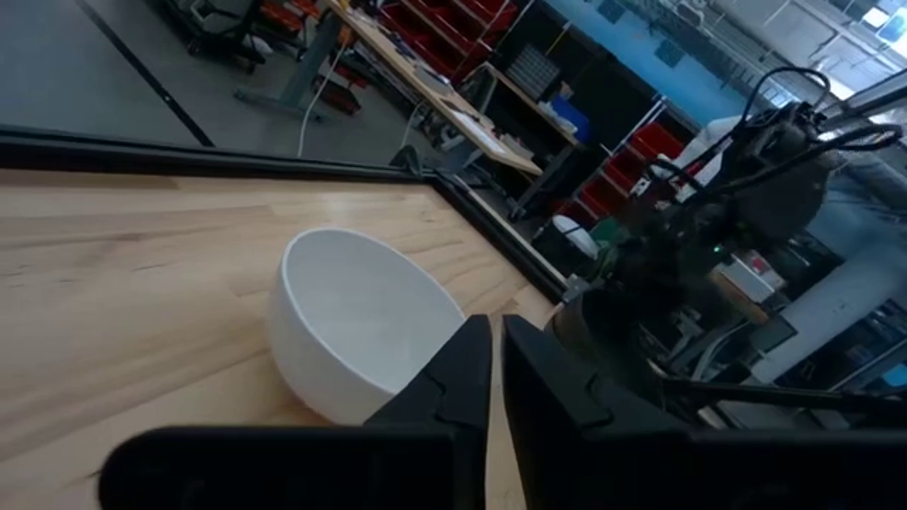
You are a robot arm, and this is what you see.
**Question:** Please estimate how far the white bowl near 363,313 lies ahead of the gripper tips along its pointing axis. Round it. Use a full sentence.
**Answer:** Measured along the approach axis, the fingertips are short of the white bowl near 363,313 by 22 centimetres.

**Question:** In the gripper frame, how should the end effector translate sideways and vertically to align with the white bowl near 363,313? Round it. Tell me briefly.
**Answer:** Go 8 centimetres to the left and 10 centimetres down.

